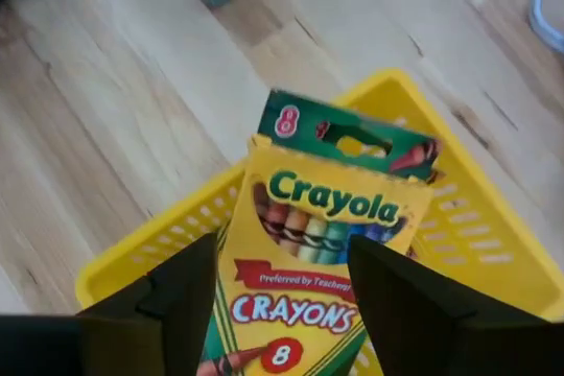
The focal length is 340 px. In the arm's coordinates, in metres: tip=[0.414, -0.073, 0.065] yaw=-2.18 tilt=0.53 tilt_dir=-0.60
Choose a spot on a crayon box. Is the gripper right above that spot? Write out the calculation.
Crayon box: pixel (321, 194)
Where the gripper would land: (281, 247)
Gap right in the image ≈ 0.014 m
Gap up in the image ≈ 0.018 m
Image right, in the arm's axes = (cos(yaw), sin(yaw)) = (cos(-2.18), sin(-2.18)) = (-0.572, -0.820)
Image up, in the arm's axes = (-sin(yaw), cos(yaw)) = (0.820, -0.572)
Move = gap right * image right + gap up * image up = 0.014 * (-0.572, -0.820) + 0.018 * (0.820, -0.572) = (0.007, -0.022) m
Goal = tip + move = (0.414, -0.073) + (0.007, -0.022) = (0.421, -0.095) m
Length of the move = sqrt(0.007^2 + (-0.022)^2) = 0.023 m
Lined up (within 0.02 m)? 0.023 >= 0.02, so no
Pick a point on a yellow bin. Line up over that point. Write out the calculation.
Yellow bin: pixel (476, 244)
Where the gripper would land: (281, 247)
Gap right in the image ≈ 0.089 m
Gap up in the image ≈ 0.001 m
Image right, in the arm's axes = (cos(yaw), sin(yaw)) = (cos(-2.18), sin(-2.18)) = (-0.572, -0.820)
Image up, in the arm's axes = (-sin(yaw), cos(yaw)) = (0.820, -0.572)
Move = gap right * image right + gap up * image up = 0.089 * (-0.572, -0.820) + 0.001 * (0.820, -0.572) = (-0.050, -0.074) m
Goal = tip + move = (0.414, -0.073) + (-0.050, -0.074) = (0.364, -0.147) m
Length of the move = sqrt((-0.050)^2 + (-0.074)^2) = 0.089 m
Lined up already (within 0.02 m)? 0.089 >= 0.02, so no
